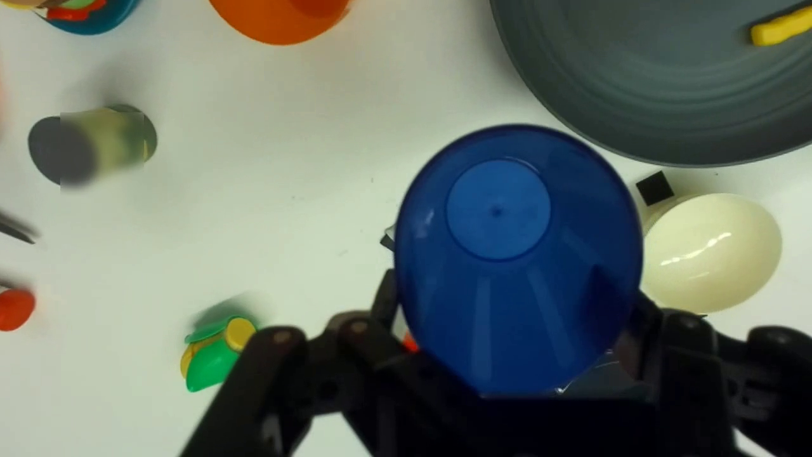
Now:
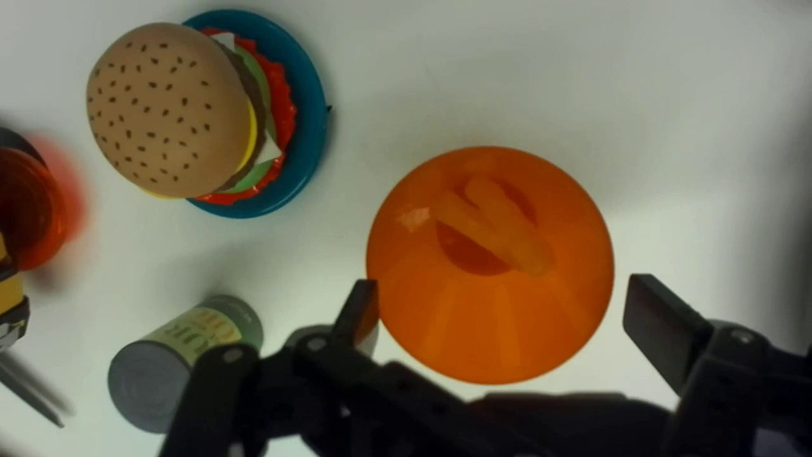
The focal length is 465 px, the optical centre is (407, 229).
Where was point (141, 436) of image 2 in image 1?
[97, 237]
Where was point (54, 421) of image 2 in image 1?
[25, 240]
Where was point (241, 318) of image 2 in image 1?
[130, 112]
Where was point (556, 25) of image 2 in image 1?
out of view
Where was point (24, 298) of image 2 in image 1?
out of view
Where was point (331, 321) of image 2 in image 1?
[200, 102]
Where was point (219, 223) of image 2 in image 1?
[91, 41]
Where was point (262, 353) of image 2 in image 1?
[159, 141]
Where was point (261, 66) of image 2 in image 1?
out of view
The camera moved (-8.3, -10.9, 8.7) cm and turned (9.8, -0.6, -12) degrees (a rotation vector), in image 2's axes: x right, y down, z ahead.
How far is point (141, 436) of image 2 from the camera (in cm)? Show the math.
Same point in image 1: (97, 237)
Lens distortion: small
With the camera's turn undone = (97, 237) rotated by (-9.8, 0.6, 12) degrees = (99, 252)
Shift in y = 252 − 436 = -184 px
Pixels from centre = 252 − 229 = 23 px
Depth = (focal length × move down − pixels from centre × move ahead) ÷ shift = (465 × (-10.9) − 23 × 8.7) ÷ (-184) = (-5068.5 − 200.1) ÷ (-184) = -5268.6 ÷ (-184) = 28.6 cm
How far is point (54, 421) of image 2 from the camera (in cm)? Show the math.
Same point in image 1: (25, 240)
Lens distortion: small
With the camera's turn undone = (25, 240) rotated by (-9.8, 0.6, 12) degrees = (29, 240)
Shift in y = 240 − 421 = -181 px
Pixels from centre = 240 − 229 = 11 px
Depth = (focal length × move down − pixels from centre × move ahead) ÷ shift = (465 × (-10.9) − 11 × 8.7) ÷ (-181) = (-5068.5 − 95.7) ÷ (-181) = -5164.2 ÷ (-181) = 28.5 cm
